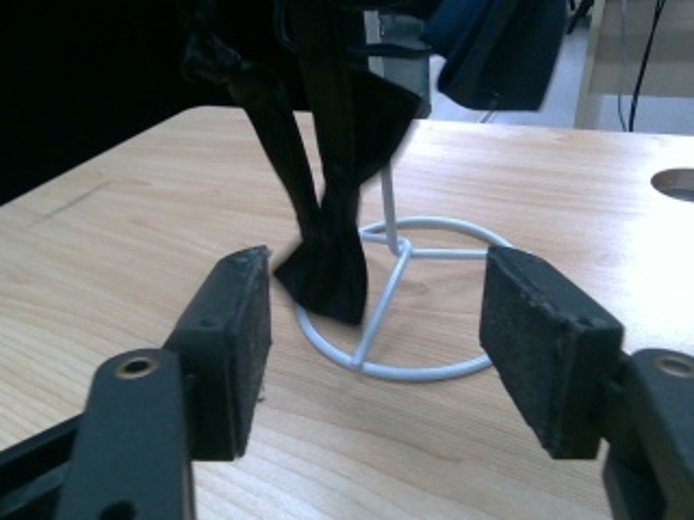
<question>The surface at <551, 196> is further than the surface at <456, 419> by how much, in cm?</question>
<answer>The surface at <551, 196> sits 13.0 cm further back.</answer>
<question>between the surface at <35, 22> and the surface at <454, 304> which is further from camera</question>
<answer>The surface at <35, 22> lies farther out.</answer>
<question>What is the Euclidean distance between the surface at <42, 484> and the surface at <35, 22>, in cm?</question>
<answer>Straight line: 123.4 cm.</answer>
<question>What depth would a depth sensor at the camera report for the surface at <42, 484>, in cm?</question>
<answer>Roughly 5.9 cm.</answer>
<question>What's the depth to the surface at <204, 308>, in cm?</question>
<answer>Maybe 7.5 cm.</answer>
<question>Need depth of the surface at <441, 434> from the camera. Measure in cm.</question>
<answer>It's 19.7 cm away.</answer>
